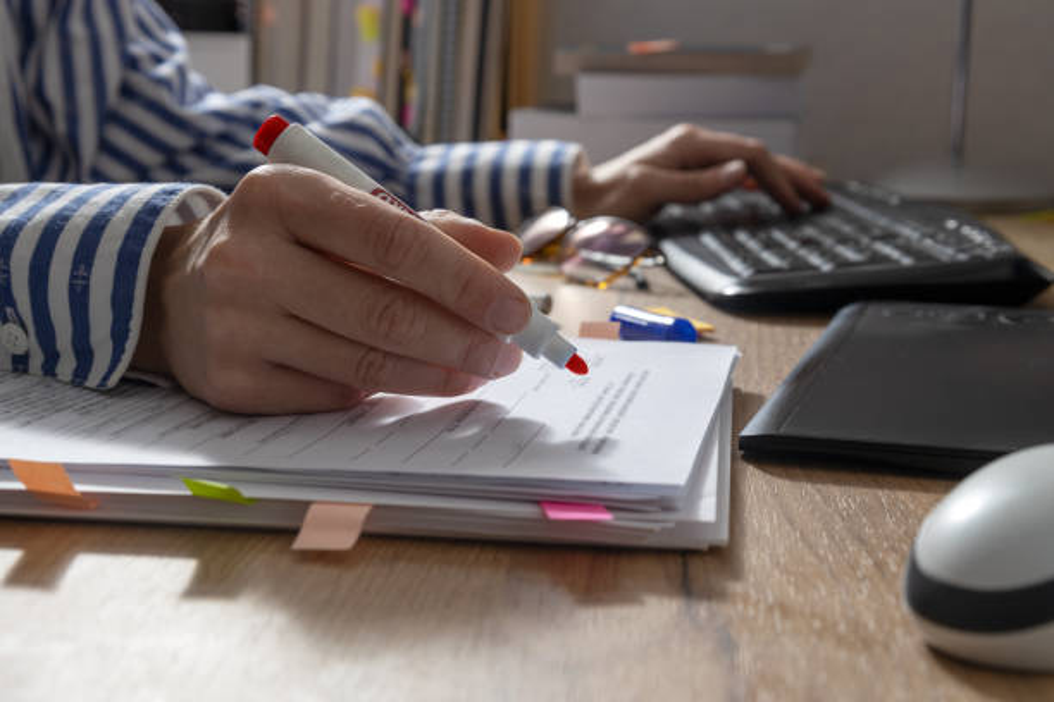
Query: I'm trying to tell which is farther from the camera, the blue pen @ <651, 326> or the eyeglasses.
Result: My answer is the eyeglasses.
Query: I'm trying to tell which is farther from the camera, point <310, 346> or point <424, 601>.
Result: My answer is point <310, 346>.
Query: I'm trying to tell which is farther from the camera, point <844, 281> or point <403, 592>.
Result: My answer is point <844, 281>.
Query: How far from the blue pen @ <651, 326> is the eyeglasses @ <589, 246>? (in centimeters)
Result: Close to 21.5 cm.
